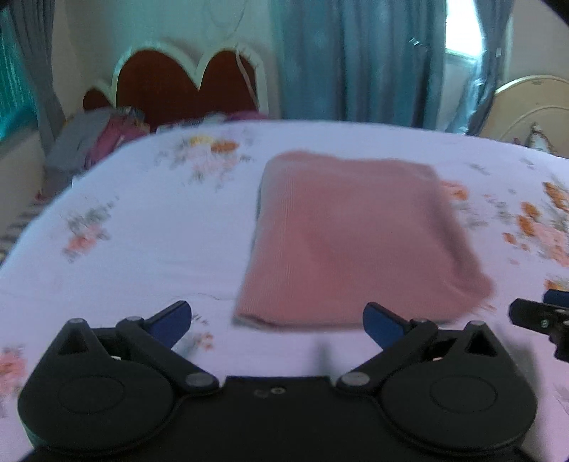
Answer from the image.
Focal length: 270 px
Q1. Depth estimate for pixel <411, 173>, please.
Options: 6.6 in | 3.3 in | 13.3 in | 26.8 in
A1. 13.3 in

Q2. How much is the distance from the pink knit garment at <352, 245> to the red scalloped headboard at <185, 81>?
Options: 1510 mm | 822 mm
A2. 1510 mm

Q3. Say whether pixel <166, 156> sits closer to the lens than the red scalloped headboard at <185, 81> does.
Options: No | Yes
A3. Yes

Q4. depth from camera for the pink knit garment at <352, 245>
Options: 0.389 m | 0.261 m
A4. 0.261 m

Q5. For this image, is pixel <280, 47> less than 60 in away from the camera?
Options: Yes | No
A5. Yes

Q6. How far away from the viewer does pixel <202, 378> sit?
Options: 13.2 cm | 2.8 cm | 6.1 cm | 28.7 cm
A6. 6.1 cm

